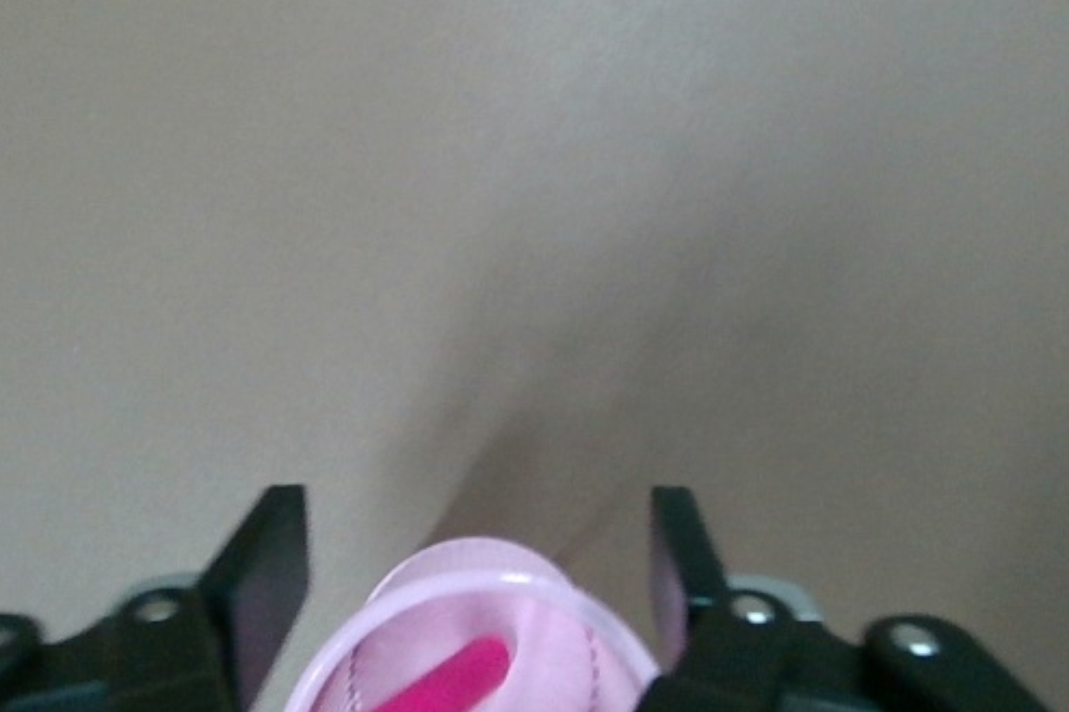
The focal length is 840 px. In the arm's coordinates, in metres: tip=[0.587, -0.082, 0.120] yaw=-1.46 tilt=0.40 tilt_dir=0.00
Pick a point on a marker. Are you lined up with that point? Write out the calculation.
Marker: at (425, 695)
Where the gripper would land: (484, 535)
Error right in the picture ≈ -0.014 m
Error up in the picture ≈ -0.035 m
Picture right, in the arm's axes = (cos(yaw), sin(yaw)) = (cos(-1.46), sin(-1.46)) = (0.111, -0.994)
Picture up, in the arm's axes = (-sin(yaw), cos(yaw)) = (0.994, 0.111)
Move = error right × picture right + error up × picture up = -0.014 × (0.111, -0.994) + (-0.035) × (0.994, 0.111) = (-0.036, 0.010) m
New position = tip + move = (0.587, -0.082) + (-0.036, 0.010) = (0.551, -0.072) m
Distance to move = √((-0.036)² + 0.010²) = 0.037 m
Lined up (within 0.02 m)? 0.037 ≥ 0.02, so no
